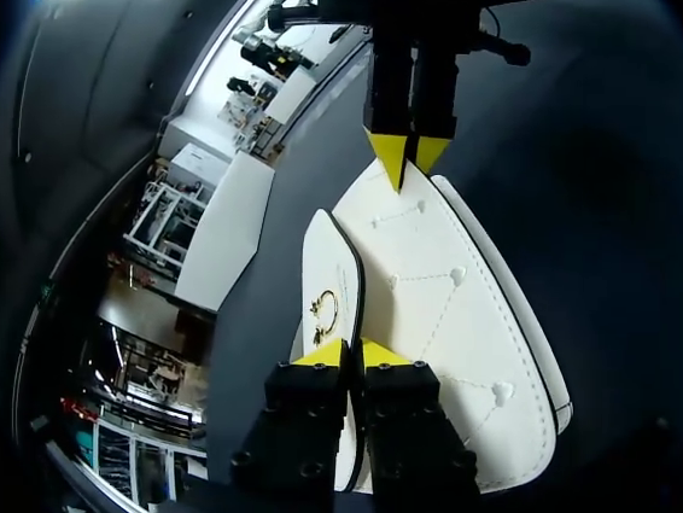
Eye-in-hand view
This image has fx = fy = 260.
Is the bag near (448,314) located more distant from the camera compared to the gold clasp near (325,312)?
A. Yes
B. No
B
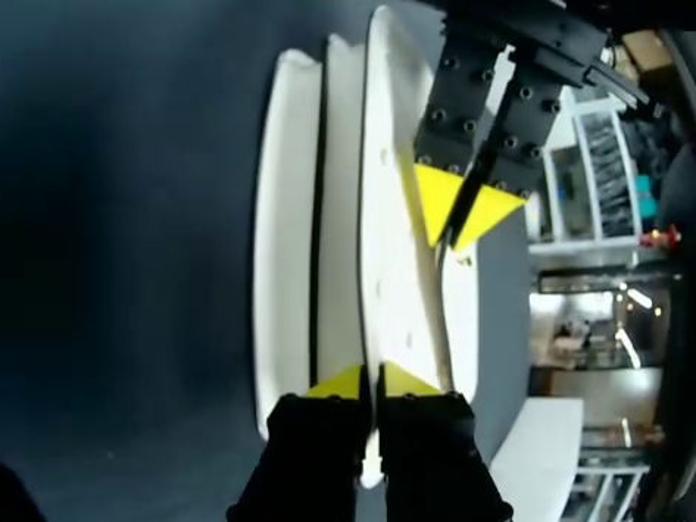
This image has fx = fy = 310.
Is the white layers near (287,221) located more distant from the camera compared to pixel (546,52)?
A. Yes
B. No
A
